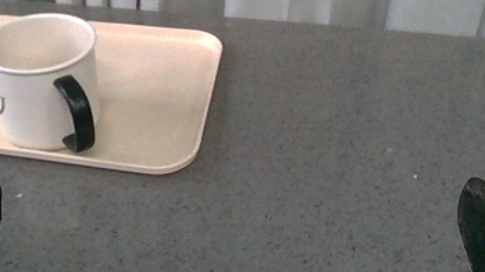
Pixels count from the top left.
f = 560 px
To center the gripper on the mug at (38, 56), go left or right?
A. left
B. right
A
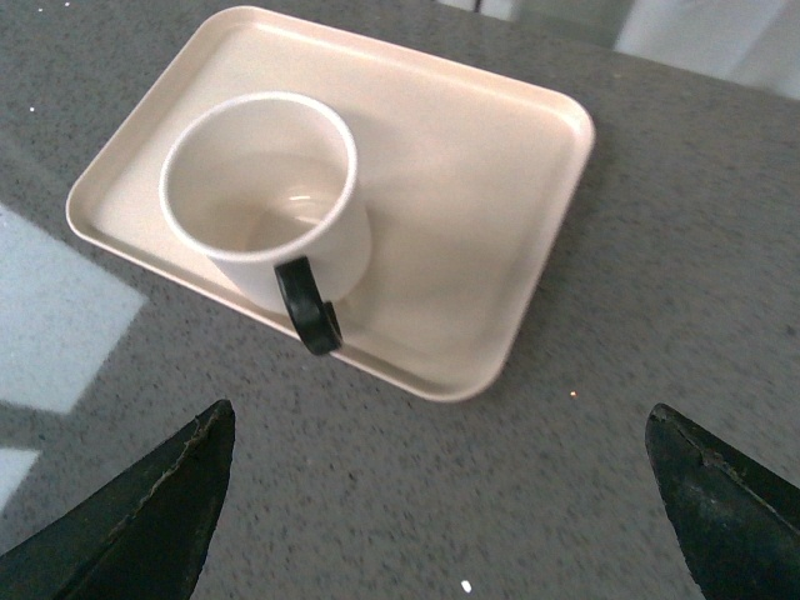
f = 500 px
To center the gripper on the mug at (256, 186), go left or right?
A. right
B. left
B
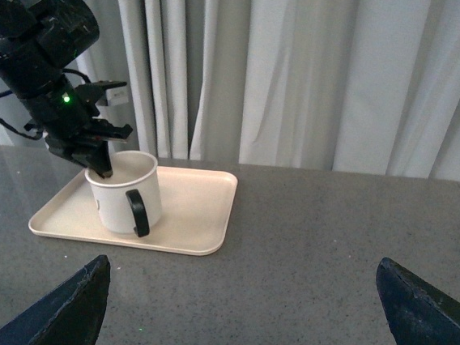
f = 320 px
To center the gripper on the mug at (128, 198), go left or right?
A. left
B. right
A
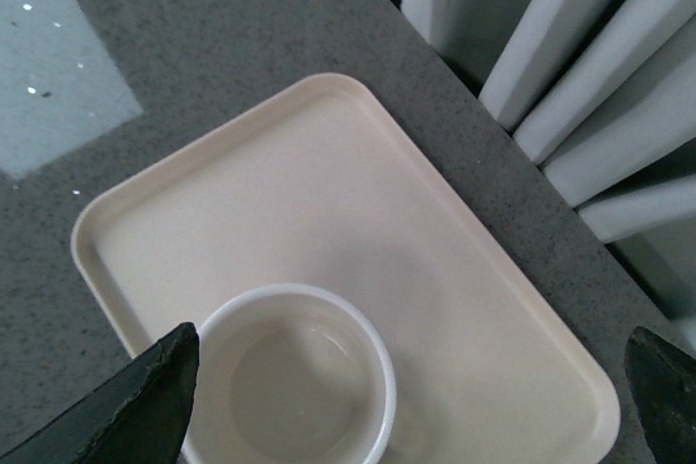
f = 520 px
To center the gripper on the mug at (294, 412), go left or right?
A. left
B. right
A
